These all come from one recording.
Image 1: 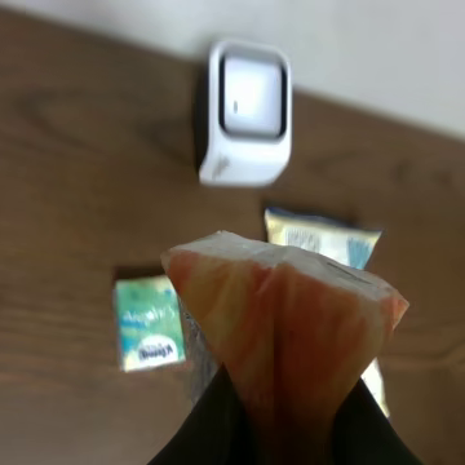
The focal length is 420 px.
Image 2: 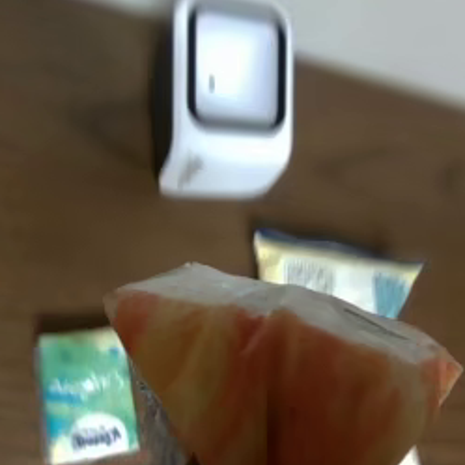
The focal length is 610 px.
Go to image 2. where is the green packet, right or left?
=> left
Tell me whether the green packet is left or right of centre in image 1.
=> left
